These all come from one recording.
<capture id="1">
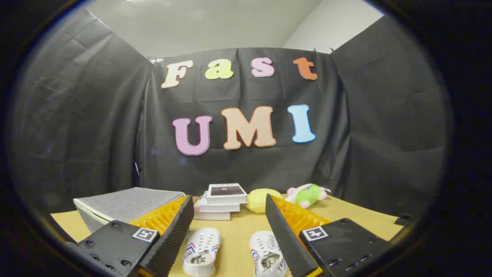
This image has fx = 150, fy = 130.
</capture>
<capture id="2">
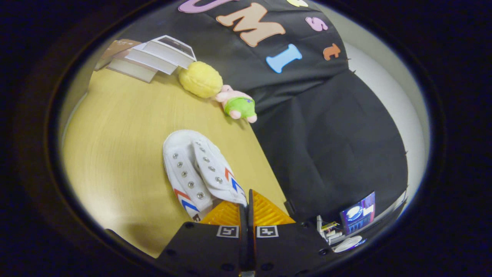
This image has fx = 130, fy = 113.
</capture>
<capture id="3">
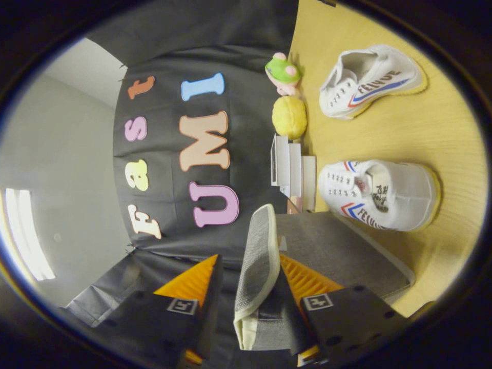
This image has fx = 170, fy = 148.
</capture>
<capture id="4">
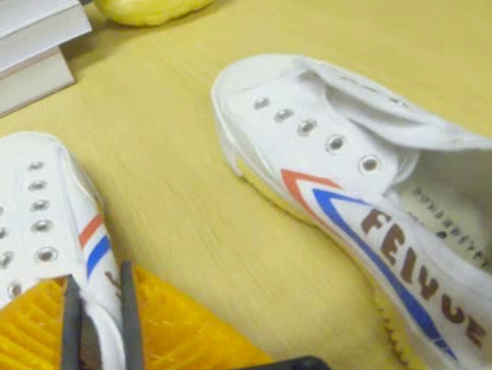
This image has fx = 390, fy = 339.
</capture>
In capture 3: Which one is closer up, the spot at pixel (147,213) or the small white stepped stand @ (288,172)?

small white stepped stand @ (288,172)

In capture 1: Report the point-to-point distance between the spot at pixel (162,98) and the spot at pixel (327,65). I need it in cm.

158.1

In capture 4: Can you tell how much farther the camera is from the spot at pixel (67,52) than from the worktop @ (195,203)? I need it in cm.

14.0

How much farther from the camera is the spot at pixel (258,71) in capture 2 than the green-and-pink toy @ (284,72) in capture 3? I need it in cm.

29.2

